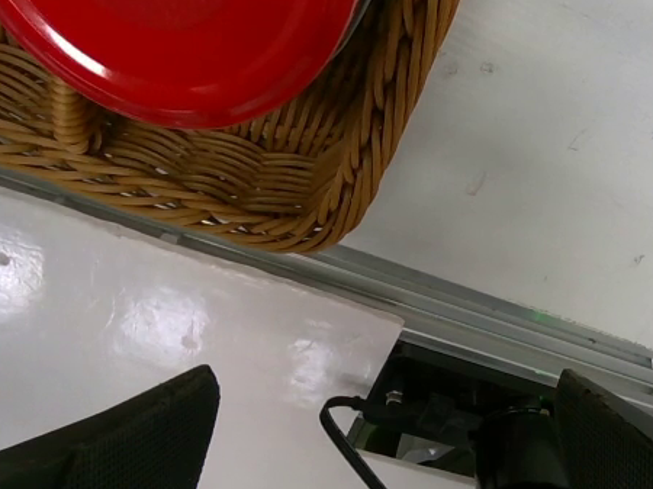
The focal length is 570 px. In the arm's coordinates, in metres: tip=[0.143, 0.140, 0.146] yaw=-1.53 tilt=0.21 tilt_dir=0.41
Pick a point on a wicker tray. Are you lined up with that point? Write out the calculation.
Wicker tray: pixel (283, 182)
Spot straight below the gripper: (419, 157)
Error right in the image ≈ -0.052 m
Error up in the image ≈ 0.003 m
Image right, in the arm's axes = (cos(yaw), sin(yaw)) = (cos(-1.53), sin(-1.53)) = (0.041, -0.999)
Image up, in the arm's axes = (-sin(yaw), cos(yaw)) = (0.999, 0.041)
Move = error right × image right + error up × image up = -0.052 × (0.041, -0.999) + 0.003 × (0.999, 0.041) = (0.001, 0.052) m
Goal = tip + move = (0.143, 0.140) + (0.001, 0.052) = (0.144, 0.192) m
Distance to move = √(0.001² + 0.052²) = 0.052 m
Lined up (within 0.02 m)? 0.052 ≥ 0.02, so no
